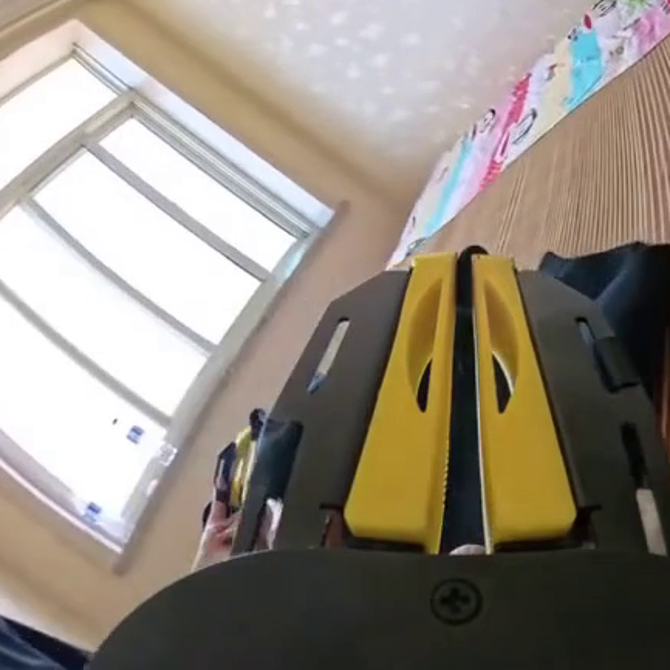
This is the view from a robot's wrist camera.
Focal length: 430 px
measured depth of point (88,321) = 2.259m
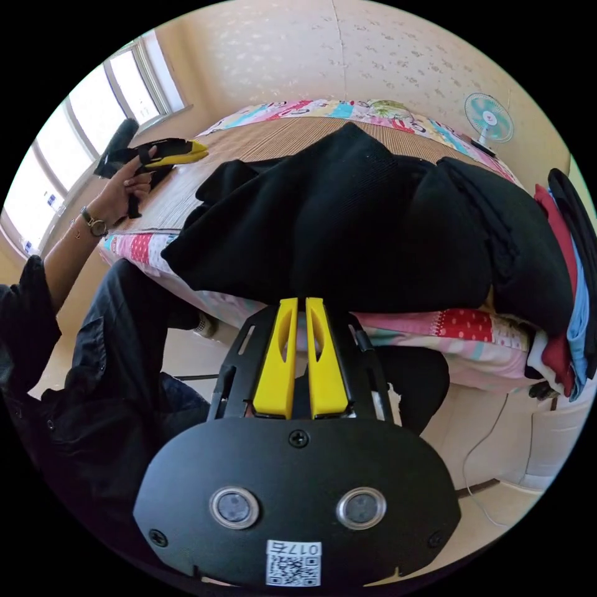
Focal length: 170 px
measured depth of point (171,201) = 0.426m
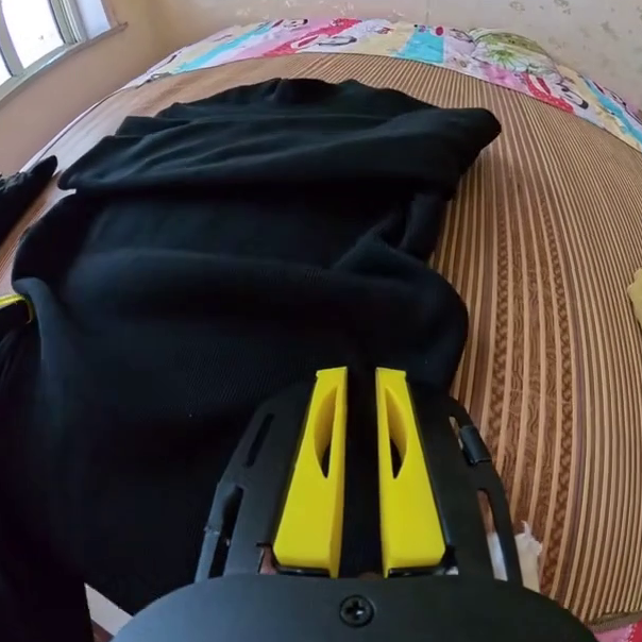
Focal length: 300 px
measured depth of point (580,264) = 0.270m
